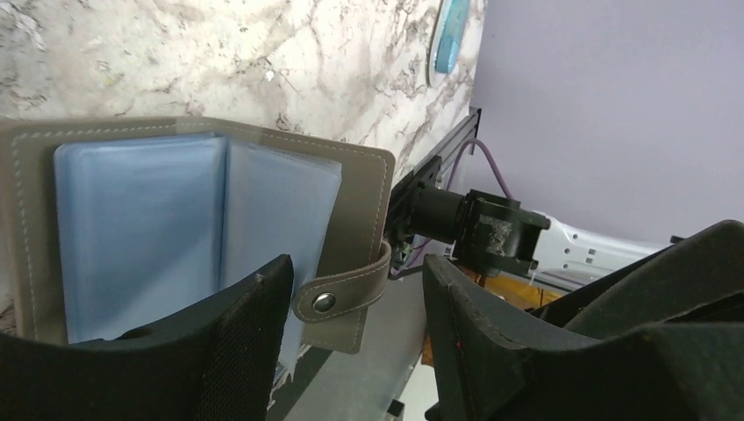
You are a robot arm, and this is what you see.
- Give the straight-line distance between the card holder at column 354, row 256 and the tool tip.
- 0.004 m
